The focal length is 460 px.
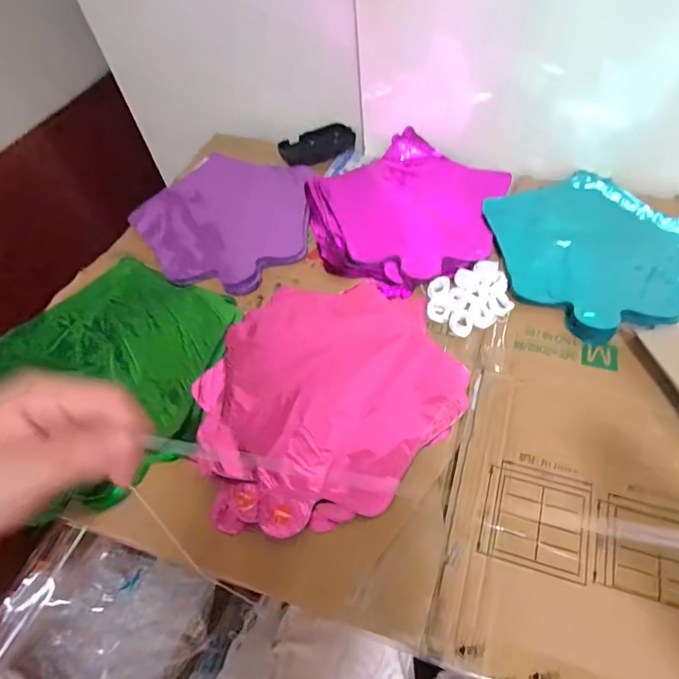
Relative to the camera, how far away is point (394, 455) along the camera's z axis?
39.4cm

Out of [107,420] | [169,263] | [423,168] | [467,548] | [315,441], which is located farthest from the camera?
[423,168]

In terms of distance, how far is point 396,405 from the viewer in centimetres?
41.9

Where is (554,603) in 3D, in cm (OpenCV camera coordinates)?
(16.1, 19.7, 32.4)

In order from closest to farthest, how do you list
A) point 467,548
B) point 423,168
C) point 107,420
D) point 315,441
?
1. point 107,420
2. point 467,548
3. point 315,441
4. point 423,168

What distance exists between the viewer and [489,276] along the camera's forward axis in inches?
19.91

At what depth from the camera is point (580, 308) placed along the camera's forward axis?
0.460m

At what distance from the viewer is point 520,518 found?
1.179ft

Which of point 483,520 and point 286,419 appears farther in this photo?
point 286,419

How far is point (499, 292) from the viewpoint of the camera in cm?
49.2

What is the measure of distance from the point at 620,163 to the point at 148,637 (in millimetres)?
967

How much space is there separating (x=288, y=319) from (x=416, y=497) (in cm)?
23.0

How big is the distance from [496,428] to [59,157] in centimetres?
95.4

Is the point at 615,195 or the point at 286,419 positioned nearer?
the point at 286,419

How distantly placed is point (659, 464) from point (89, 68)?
4.874 ft

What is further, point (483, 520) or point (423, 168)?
point (423, 168)

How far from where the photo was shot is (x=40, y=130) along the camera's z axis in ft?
2.915

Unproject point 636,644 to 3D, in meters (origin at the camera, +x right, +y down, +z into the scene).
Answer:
(0.210, 0.217, 0.304)

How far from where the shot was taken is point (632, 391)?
1.325ft

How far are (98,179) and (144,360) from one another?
2.286 ft

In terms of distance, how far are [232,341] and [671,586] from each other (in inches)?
17.07

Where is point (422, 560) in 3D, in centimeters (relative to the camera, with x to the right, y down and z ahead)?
(6.6, 17.6, 35.2)

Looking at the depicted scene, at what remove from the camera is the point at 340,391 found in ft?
1.416
